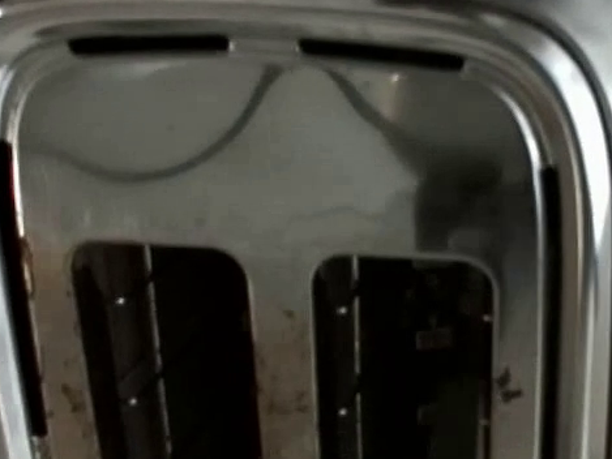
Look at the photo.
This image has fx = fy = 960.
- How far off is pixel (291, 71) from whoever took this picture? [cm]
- It's about 18.2 cm away.
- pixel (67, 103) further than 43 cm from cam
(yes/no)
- No.
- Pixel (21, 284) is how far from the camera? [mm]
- 210 mm from the camera.
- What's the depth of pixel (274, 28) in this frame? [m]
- Its depth is about 0.179 m.
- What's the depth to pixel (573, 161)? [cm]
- Its depth is about 17.1 cm.
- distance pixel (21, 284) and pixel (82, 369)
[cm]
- I get 2.1 cm.
